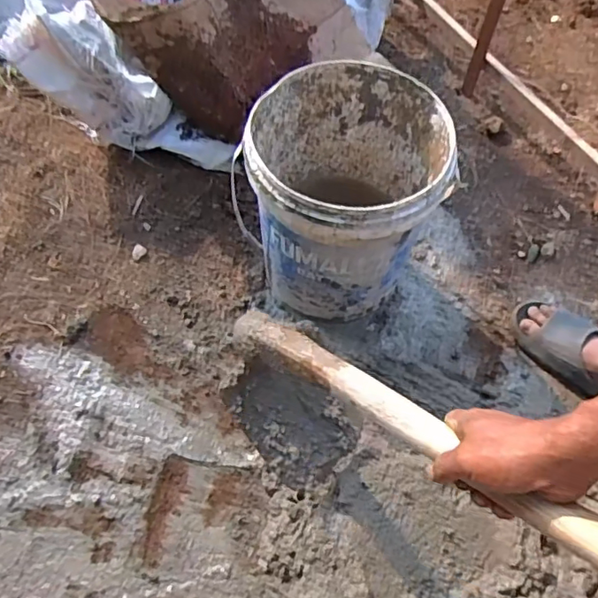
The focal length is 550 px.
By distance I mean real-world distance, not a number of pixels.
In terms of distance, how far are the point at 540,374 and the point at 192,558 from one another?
648mm

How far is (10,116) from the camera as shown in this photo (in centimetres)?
118.1

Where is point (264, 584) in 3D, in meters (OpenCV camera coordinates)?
(-0.048, 0.405, 0.782)

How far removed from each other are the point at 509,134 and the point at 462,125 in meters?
0.111

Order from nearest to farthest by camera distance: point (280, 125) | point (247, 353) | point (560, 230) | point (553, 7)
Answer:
point (247, 353) < point (280, 125) < point (560, 230) < point (553, 7)

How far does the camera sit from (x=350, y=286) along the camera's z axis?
89.5 cm

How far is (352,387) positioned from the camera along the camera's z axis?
566mm

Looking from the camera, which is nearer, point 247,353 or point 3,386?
point 247,353

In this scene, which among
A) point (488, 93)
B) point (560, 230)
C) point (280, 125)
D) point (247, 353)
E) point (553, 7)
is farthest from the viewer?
point (553, 7)

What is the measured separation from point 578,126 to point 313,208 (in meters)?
0.856

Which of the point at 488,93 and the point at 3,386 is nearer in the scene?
the point at 3,386

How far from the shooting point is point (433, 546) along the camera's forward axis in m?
0.759

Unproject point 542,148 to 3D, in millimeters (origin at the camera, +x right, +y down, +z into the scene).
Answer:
(548, -339, 1238)

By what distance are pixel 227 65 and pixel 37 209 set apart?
0.464m

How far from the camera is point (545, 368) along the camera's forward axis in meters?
0.971

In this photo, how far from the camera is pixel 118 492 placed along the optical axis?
2.776 ft

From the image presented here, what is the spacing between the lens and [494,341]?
100.0cm

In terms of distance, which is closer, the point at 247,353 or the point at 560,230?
the point at 247,353

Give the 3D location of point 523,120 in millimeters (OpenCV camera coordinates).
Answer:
(514, -409, 1264)

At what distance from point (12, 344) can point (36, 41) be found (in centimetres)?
53.2

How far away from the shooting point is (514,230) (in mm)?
1132

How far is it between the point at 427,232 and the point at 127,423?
26.53 inches

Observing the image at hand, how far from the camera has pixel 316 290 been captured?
91.6 cm
